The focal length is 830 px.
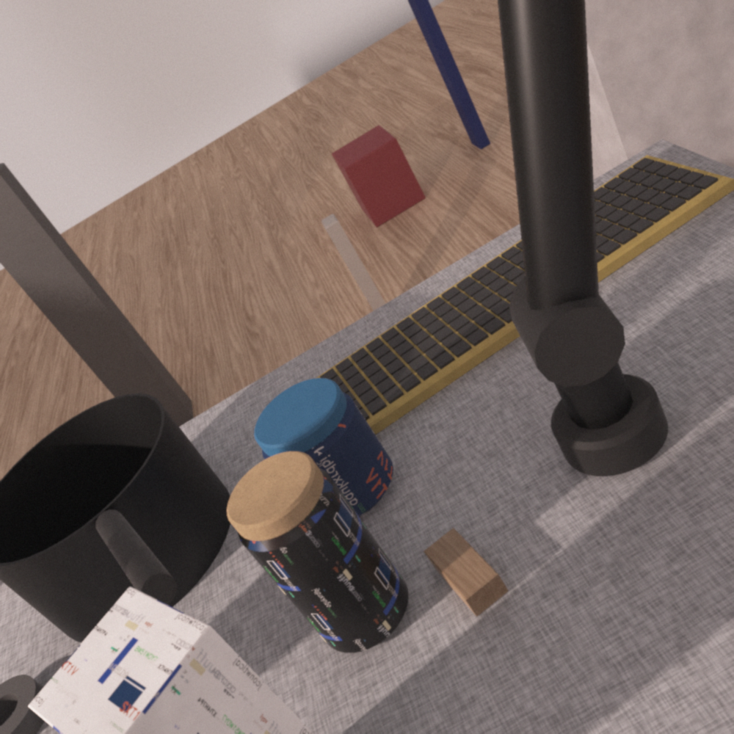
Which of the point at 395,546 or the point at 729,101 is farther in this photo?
the point at 729,101

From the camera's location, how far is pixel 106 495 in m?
0.85

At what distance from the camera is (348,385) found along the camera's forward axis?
81.9 cm

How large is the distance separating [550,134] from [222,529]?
0.46 meters

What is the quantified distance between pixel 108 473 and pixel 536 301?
0.51 metres

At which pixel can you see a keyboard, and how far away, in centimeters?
(487, 292), 82.3 centimeters

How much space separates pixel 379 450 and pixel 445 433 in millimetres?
65

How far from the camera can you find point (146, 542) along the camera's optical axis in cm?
68.0

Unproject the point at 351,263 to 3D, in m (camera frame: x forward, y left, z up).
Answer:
(2.153, 0.039, 0.269)

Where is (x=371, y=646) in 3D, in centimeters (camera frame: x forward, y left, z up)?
(56.6, -0.3, -19.0)

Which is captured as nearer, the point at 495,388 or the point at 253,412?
the point at 495,388

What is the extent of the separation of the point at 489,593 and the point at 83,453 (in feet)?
1.53

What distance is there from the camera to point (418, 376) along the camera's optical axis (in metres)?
0.77

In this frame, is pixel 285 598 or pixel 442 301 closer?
pixel 285 598

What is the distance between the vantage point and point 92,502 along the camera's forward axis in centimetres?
84.9

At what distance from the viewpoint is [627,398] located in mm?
577

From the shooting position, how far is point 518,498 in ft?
2.02

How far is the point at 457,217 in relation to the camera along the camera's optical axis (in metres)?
2.63

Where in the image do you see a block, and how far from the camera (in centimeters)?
[466, 572], 55.8 centimeters
